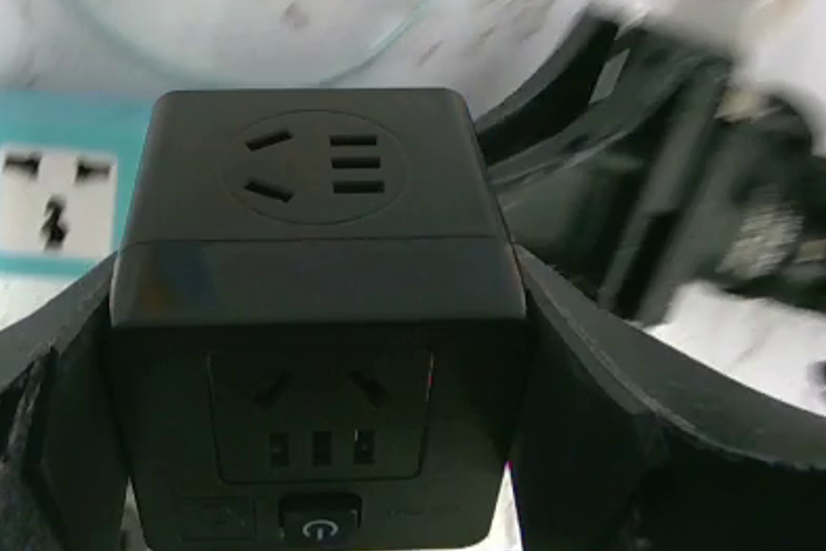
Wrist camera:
<question>In pixel coordinates where y counts downward from the top row, which of the black plug @ <316, 356> or the blue plug @ <36, 167> has the smaller y value?</question>
<answer>the blue plug</answer>
<question>Sorting the black plug @ <316, 356> and the blue plug @ <36, 167> by pixel row counted from the top, smallest first, which ends up first in the list: the black plug @ <316, 356> or the blue plug @ <36, 167>?</question>
<answer>the blue plug</answer>
<question>A laser rangefinder at the camera fires one pulse that strikes both the blue plug @ <36, 167> and the black plug @ <316, 356>. Does the reflection off the blue plug @ <36, 167> come back earlier?</question>
<answer>no</answer>
<question>Rotate this picture by 180°. Which side is the blue plug @ <36, 167> on relative to the black plug @ <316, 356>, right or left?</question>
<answer>right</answer>
<question>Suppose the planner flips the frame vertically. Which side, left or right, holds the blue plug @ <36, 167>?</question>
<answer>left</answer>
<question>Suppose you list the objects from nearest to farthest relative to the camera. Is the blue plug @ <36, 167> listed later than the black plug @ <316, 356>?</question>
<answer>yes</answer>
